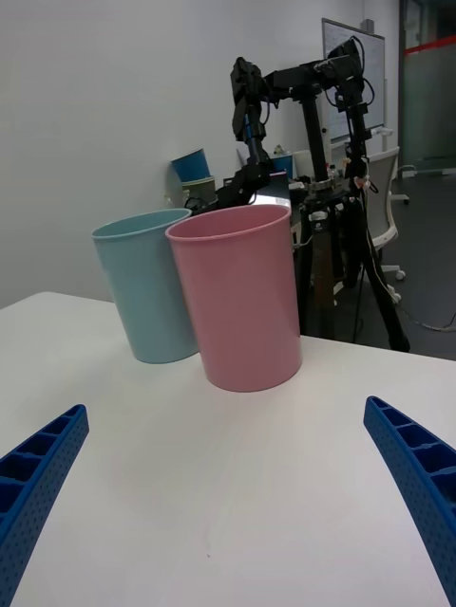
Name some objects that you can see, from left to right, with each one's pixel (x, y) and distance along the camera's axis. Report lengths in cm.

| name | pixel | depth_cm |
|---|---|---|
| light blue plastic bin | [134, 252] | 53.5 |
| light blue plastic bin | [191, 167] | 208.5 |
| pink plastic bin | [235, 265] | 42.7 |
| light blue plastic bin | [285, 162] | 283.3 |
| black tripod | [317, 252] | 87.0 |
| whiteboard | [334, 34] | 301.9 |
| office chair | [383, 229] | 235.1 |

